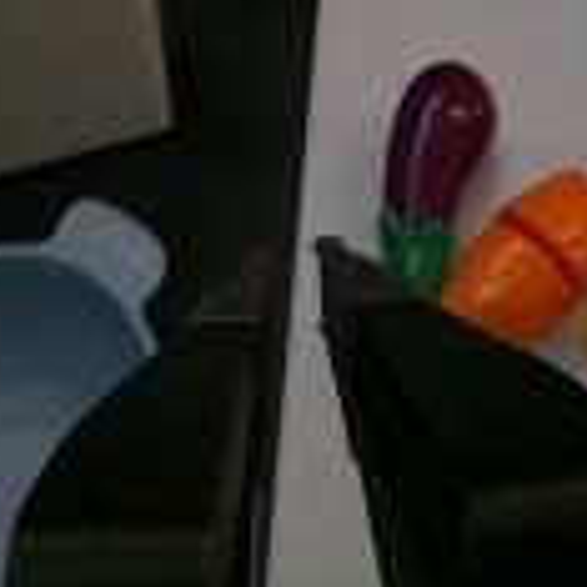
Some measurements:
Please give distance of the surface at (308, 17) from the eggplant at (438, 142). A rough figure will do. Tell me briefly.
Somewhere around 9 centimeters.
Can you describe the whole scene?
Two dark gripper jaws reach into view over a dark surface and a white board. A shiny purple eggplant with a green top and an orange, carrot-like toy with a groove lie on the white area at the right. At the left are part of a light blue container with a tab and the corner of a pale, boxy object.
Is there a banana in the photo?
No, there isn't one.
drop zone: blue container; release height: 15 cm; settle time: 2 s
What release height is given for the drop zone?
15 cm
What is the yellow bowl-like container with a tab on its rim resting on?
The container is blue rather than yellow, and it rests on a dark surface.
